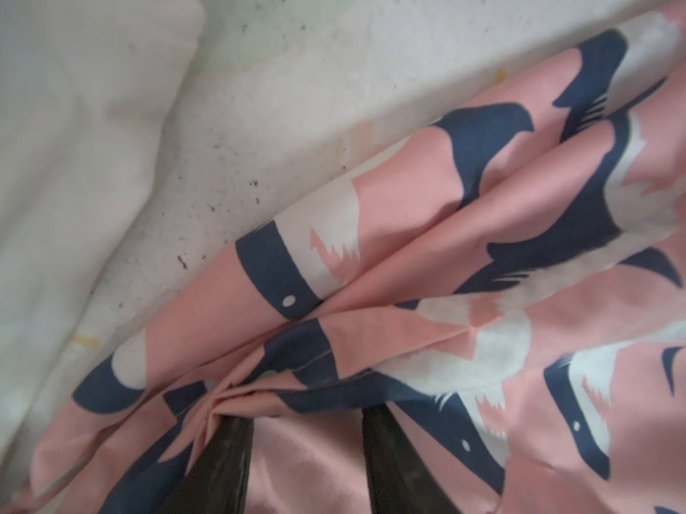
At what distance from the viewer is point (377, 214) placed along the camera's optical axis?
0.093 m

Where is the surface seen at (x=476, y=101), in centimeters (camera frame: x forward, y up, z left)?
(10.1, 4.9, -4.4)

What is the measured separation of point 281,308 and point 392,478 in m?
0.049

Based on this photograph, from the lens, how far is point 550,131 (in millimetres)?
109

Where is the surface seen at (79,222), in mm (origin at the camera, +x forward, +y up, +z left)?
(75, 9, 76)

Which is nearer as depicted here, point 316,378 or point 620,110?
point 316,378

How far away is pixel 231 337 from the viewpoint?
0.087 metres

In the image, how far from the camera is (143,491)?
0.071 metres

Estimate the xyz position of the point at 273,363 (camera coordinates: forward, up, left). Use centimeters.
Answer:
(8.4, -2.9, 2.1)

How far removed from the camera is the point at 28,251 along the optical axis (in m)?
0.072

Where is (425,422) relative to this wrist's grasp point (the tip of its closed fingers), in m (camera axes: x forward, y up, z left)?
(0.017, -0.008, -0.041)

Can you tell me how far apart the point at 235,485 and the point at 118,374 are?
0.047m

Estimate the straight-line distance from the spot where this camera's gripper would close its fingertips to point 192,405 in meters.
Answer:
0.036

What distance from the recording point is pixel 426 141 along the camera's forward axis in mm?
96

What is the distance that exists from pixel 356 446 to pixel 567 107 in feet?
0.437

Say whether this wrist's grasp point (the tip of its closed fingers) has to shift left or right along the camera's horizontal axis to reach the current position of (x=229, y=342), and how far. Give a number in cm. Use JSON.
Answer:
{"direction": "left", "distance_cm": 2.4}

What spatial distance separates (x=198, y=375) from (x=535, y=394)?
0.437 ft

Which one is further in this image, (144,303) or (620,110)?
(620,110)

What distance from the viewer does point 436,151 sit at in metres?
0.096

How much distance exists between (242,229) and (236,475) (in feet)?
0.206

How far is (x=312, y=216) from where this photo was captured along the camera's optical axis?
8.9 cm

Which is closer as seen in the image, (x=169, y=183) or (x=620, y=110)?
(x=169, y=183)

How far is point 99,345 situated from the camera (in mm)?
85

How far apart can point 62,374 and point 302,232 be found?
8.7cm

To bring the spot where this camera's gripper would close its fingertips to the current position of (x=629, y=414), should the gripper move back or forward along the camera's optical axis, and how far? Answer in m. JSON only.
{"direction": "forward", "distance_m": 0.050}
